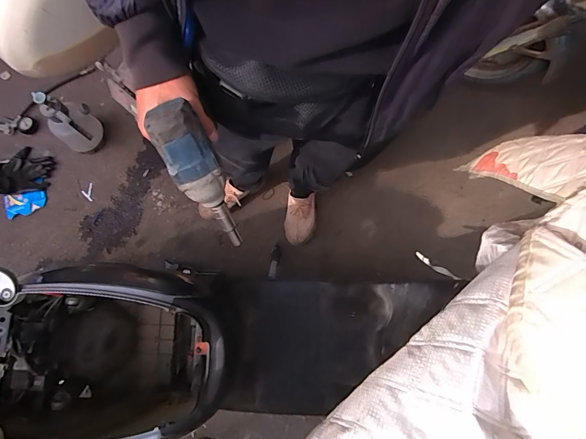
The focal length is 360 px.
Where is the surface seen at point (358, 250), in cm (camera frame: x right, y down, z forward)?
(24.2, 11.7, 135.3)

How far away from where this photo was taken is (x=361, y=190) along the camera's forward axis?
1447mm

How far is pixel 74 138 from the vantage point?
1251 millimetres

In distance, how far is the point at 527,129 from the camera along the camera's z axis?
151.1 cm

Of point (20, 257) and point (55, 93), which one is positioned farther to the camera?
point (55, 93)

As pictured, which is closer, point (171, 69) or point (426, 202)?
point (171, 69)

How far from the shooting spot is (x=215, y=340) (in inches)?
28.65

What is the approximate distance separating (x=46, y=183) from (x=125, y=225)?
35.8cm

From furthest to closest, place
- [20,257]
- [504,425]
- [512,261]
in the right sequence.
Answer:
[20,257] > [512,261] > [504,425]

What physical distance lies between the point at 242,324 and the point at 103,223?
0.751 meters

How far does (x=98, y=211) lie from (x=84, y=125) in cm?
33.1

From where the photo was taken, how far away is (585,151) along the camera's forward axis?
0.598m

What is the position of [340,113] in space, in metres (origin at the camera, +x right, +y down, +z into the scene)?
(0.063, -0.143, 0.485)

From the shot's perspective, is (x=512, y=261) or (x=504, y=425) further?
(x=512, y=261)

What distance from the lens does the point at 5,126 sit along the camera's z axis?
1.366 metres

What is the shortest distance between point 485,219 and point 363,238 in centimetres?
46.3

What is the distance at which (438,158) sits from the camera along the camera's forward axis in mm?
1475

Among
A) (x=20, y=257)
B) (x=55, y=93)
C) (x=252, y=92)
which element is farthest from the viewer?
(x=55, y=93)

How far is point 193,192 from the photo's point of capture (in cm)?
40.3

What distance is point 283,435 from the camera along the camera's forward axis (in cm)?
123.2

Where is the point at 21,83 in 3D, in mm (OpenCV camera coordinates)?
(-1130, -568, 1390)

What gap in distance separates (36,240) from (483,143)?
1.800 meters

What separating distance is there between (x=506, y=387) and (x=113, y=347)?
2.779 ft
